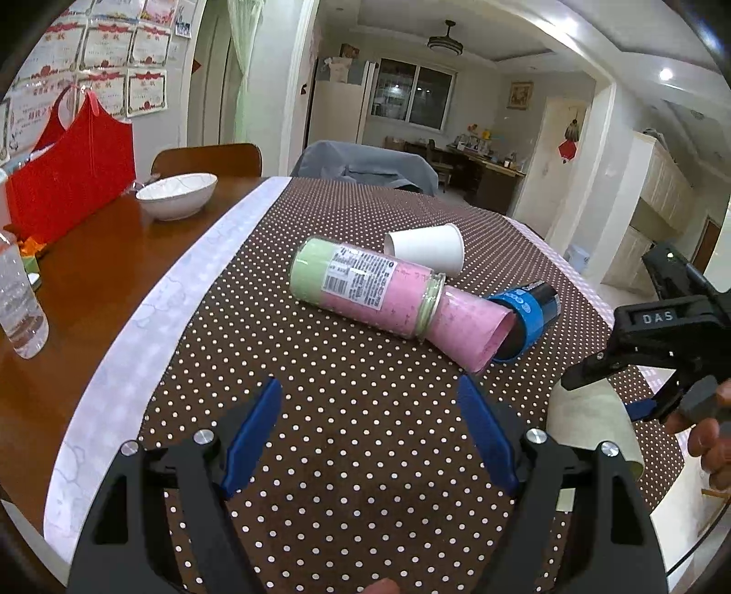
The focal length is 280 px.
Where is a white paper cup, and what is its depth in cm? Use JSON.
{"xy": [425, 249], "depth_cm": 32.0}
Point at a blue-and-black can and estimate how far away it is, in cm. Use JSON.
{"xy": [526, 320], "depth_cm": 22.1}
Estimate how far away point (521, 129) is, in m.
3.189
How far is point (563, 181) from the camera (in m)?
2.787
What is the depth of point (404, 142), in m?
4.171
